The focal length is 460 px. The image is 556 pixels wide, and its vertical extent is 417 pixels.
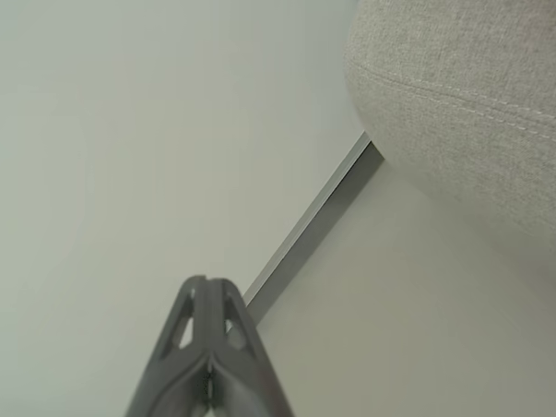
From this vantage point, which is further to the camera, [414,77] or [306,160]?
[306,160]

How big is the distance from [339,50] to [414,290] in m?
0.336

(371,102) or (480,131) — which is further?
(371,102)

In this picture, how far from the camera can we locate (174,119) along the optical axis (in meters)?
0.613

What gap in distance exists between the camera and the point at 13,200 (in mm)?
572

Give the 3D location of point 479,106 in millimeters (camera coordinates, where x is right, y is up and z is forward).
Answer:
(99, 50, 252)

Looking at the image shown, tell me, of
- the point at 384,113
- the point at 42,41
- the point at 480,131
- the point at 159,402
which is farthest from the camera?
the point at 42,41

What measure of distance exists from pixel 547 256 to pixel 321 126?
45.9 centimetres

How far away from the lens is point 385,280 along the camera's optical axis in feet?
2.199

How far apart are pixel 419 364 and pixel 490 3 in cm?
44.1

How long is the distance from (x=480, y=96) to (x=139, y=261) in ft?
1.812

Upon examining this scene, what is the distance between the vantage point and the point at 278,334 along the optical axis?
795 mm

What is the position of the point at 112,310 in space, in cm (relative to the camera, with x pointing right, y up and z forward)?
(-27.1, -16.7, 70.2)

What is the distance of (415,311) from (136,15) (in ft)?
1.666

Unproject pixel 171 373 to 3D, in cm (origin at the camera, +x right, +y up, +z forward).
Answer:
(-1.8, -2.8, 7.4)

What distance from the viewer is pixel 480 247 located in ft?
1.920

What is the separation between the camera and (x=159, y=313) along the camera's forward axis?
73.9 cm

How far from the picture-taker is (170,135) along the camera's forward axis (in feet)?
2.033

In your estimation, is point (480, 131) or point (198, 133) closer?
point (480, 131)

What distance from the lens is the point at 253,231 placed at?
733mm

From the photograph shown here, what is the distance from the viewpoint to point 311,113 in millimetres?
682

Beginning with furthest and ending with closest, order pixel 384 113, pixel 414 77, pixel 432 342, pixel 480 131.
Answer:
1. pixel 432 342
2. pixel 384 113
3. pixel 414 77
4. pixel 480 131

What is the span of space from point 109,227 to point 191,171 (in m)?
0.148
